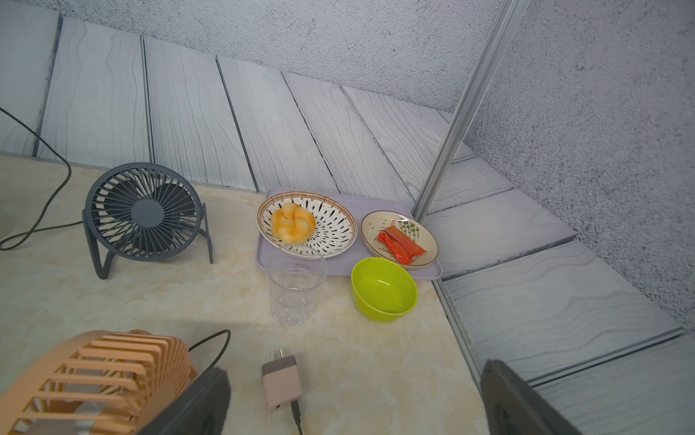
the fan at 143,213 sideways correction: 27.8 cm to the left
the fan at 143,213 distance from viewpoint: 33.3 cm
